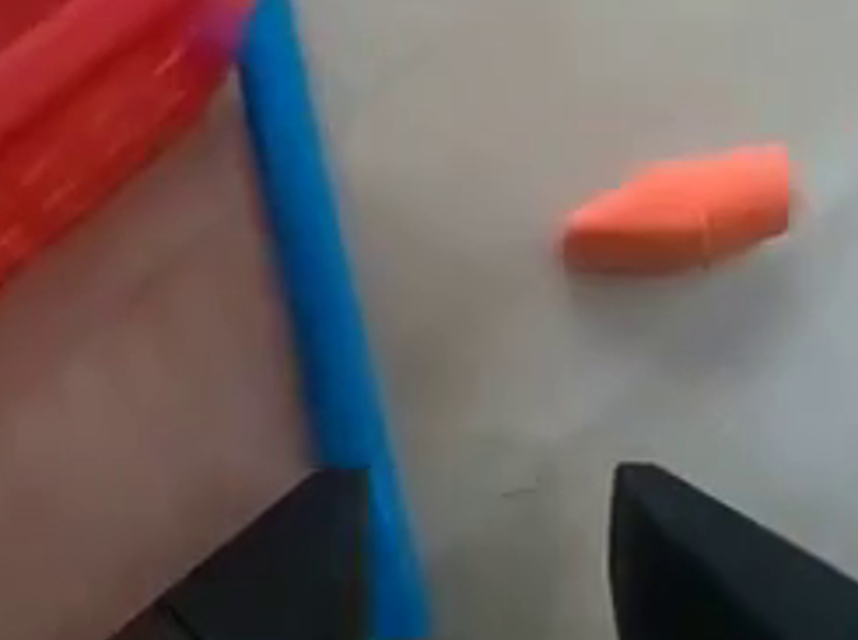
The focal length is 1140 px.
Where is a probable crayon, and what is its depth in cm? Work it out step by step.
Location: (681, 211)
Edges: (559, 238), (797, 194)
Span in the image = √((797 − 559)² + (238 − 194)²) = 242 px
Physical span ≈ 2.7 cm
Distance from the camera = focal length × physical span / span in the image = 1140 × 2.7 / 242 = 12.7 cm
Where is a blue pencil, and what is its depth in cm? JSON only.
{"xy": [320, 313], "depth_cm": 12.5}
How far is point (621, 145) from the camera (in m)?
0.134
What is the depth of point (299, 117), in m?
0.128
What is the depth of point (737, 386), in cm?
13.0
